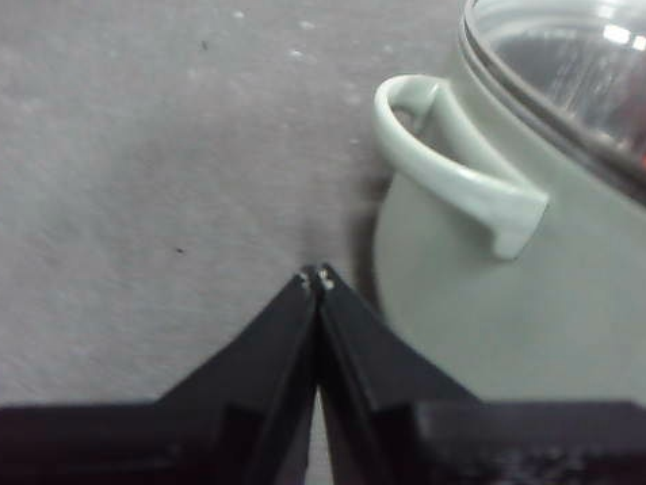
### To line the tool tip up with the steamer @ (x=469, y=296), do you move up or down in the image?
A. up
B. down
B. down

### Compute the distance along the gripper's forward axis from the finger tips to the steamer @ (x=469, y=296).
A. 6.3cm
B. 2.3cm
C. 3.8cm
A. 6.3cm

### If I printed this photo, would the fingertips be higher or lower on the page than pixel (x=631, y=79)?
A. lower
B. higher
A. lower

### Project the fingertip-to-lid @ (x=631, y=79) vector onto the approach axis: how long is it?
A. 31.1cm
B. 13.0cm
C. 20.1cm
C. 20.1cm

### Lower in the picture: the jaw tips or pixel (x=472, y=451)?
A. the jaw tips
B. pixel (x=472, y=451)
B. pixel (x=472, y=451)

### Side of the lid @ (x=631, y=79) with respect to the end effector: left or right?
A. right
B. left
A. right

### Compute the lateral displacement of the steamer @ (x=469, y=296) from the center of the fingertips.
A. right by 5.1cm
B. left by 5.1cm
A. right by 5.1cm

